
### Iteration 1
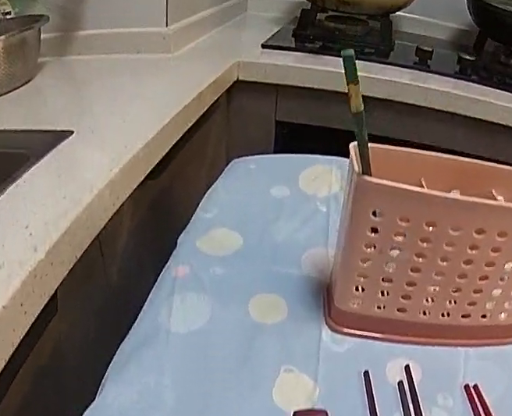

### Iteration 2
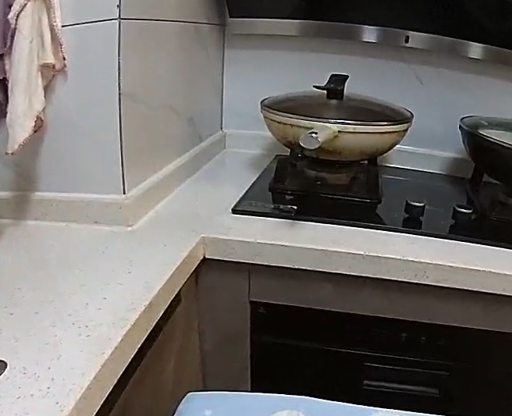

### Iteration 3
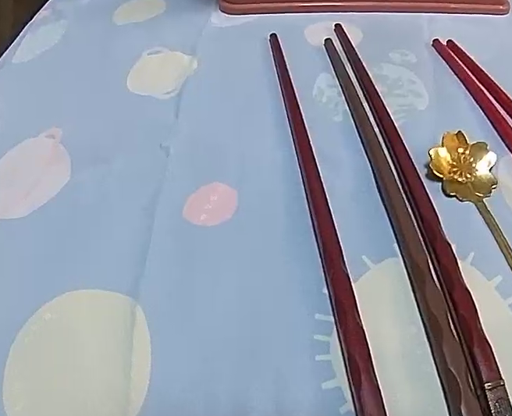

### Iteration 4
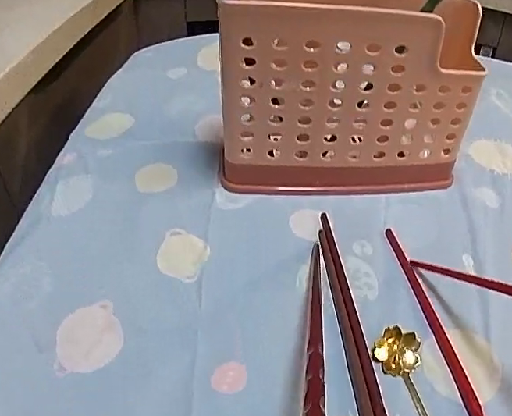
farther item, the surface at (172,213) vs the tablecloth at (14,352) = the surface at (172,213)
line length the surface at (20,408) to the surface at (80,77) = 20 in
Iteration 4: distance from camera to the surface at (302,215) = 13 in
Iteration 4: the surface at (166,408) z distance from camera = 9 in
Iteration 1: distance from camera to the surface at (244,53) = 37 in
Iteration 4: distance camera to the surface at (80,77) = 25 in
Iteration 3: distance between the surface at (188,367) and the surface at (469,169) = 5 in
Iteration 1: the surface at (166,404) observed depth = 13 in
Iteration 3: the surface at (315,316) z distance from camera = 5 in
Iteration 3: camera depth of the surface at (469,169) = 6 in
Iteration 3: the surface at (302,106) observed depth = 8 in
